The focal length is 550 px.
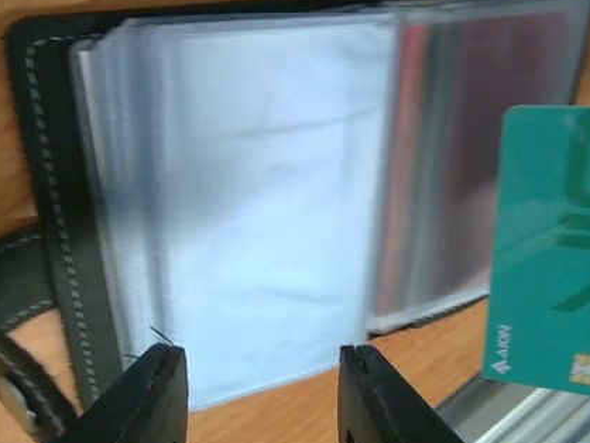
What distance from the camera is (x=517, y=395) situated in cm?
25.4

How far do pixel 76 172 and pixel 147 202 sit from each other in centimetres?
1.5

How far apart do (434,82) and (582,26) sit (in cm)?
5.4

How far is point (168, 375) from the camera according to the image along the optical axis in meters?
0.085

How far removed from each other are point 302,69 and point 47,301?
0.074 metres

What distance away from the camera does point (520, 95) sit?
6.04 inches

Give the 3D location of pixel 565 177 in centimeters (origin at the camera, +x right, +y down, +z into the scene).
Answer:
(6.1, -1.0, 12.9)

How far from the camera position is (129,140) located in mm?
103

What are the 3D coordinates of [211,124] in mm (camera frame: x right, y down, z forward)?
(-17, -19, 108)

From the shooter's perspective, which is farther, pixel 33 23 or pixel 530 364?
pixel 530 364

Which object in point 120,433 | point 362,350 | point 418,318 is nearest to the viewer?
point 120,433

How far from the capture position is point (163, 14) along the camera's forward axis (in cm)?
10.3

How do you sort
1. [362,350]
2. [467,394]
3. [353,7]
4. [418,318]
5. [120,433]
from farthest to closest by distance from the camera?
1. [467,394]
2. [418,318]
3. [353,7]
4. [362,350]
5. [120,433]

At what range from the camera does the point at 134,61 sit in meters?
0.096

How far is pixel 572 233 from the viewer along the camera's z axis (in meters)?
0.135

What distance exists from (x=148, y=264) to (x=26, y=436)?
2.29 inches

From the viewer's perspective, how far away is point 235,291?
0.130 meters

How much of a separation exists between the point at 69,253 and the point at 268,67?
56 millimetres

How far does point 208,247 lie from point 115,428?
59mm

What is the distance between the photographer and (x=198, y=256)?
0.121 m

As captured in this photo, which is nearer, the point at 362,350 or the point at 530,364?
the point at 362,350

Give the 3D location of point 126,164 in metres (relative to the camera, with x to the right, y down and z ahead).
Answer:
(-0.033, -0.011, 0.105)
